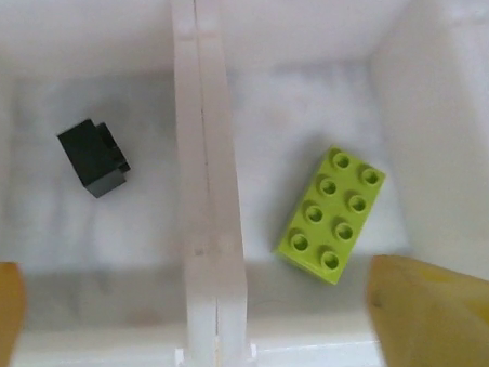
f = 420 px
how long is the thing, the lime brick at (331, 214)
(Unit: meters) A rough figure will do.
0.06

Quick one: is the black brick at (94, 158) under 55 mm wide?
Yes.

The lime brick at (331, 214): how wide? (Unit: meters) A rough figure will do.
0.03

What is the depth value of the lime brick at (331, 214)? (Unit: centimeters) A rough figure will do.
21

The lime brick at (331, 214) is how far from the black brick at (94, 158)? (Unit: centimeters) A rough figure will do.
12

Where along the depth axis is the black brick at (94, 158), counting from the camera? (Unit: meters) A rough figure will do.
0.21

